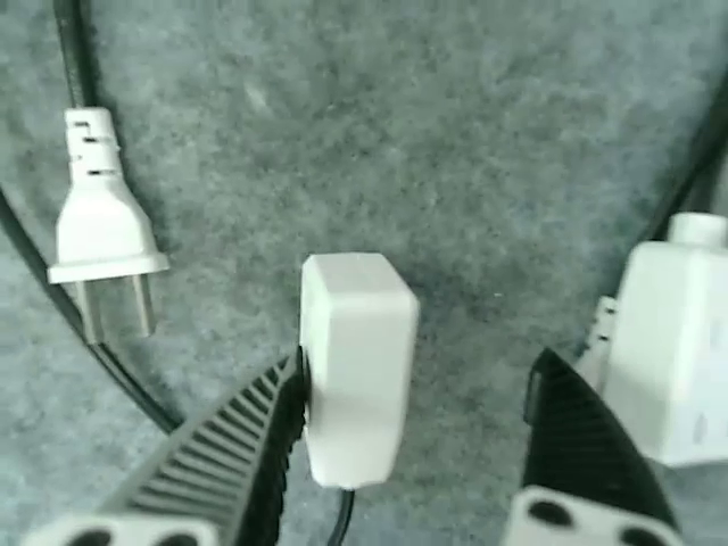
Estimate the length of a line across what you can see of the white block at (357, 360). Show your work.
Real size ≈ 5.6 cm
Edge pixels: (354, 488), (361, 253)
Apparent size = sqrt((361 - 354)^2 + (488 - 253)^2) = 235 px
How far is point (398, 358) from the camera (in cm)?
11.0
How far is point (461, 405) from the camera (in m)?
0.15
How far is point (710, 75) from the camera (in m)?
0.11
